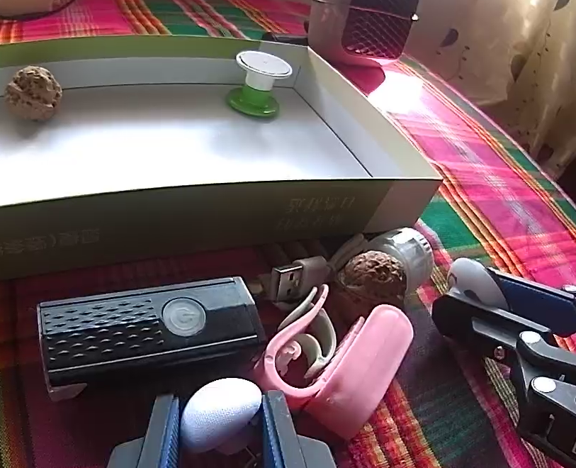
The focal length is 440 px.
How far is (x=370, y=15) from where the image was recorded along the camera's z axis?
1.176 feet

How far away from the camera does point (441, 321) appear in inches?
6.80

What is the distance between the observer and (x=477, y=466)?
0.14 meters

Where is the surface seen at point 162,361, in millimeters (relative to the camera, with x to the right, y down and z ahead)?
(-34, 35, 111)

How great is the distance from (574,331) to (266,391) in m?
0.14

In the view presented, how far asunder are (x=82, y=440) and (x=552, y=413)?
13.7 centimetres

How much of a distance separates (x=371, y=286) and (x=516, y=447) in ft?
0.32

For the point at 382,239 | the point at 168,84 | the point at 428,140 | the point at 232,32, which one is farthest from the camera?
the point at 232,32

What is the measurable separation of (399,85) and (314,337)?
34.4cm

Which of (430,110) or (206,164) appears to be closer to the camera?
(206,164)

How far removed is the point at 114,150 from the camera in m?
0.20

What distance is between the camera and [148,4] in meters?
0.41

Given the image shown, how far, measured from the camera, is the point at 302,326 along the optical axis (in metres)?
0.14

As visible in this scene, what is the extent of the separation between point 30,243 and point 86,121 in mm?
110

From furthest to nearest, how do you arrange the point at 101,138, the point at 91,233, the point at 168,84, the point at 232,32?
the point at 232,32 → the point at 168,84 → the point at 101,138 → the point at 91,233

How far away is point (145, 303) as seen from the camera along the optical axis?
12.0 centimetres

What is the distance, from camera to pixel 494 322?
0.15 meters

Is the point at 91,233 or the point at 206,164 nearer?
the point at 91,233

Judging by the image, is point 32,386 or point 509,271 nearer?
point 32,386

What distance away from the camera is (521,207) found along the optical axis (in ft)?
1.02

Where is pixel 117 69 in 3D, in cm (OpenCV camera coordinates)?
(-9.9, -10.3, 23.8)

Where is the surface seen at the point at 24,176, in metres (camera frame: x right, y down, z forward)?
(-0.116, -0.029, 0.170)
